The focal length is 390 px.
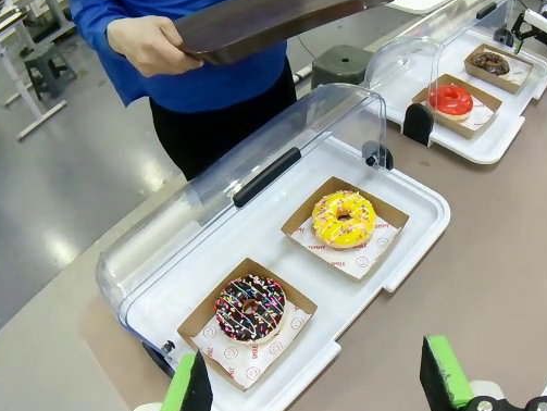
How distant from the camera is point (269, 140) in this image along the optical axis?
1.513 ft

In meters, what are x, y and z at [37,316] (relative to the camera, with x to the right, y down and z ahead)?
(-1.144, 0.510, 1.604)

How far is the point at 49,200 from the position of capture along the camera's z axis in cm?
214.0

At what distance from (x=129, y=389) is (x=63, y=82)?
3360 millimetres

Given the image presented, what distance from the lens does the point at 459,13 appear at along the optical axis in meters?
0.628

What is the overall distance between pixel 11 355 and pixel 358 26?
3.074 m

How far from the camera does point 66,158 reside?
2.364 metres

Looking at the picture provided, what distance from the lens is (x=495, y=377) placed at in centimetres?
41.2

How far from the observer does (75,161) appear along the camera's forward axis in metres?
2.320

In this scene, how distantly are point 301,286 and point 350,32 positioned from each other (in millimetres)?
2660

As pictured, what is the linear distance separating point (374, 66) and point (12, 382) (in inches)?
74.64

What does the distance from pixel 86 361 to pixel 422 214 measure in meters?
1.474

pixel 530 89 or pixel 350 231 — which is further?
pixel 530 89

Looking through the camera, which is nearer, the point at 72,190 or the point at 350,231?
the point at 350,231

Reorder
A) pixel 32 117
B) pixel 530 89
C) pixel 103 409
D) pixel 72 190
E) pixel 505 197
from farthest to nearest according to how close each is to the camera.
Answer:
pixel 32 117 → pixel 72 190 → pixel 103 409 → pixel 530 89 → pixel 505 197

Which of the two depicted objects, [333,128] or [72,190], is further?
[72,190]

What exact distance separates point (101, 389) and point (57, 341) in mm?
349

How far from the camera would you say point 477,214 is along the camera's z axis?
56.4 centimetres

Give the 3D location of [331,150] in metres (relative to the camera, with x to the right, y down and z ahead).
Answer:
(0.099, -0.096, 0.672)

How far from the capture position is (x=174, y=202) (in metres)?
0.430

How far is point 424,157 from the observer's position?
25.76 inches

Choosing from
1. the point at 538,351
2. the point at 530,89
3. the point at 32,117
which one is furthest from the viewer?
the point at 32,117

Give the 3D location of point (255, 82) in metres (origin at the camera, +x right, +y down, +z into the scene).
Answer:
(-0.041, -0.259, 0.800)
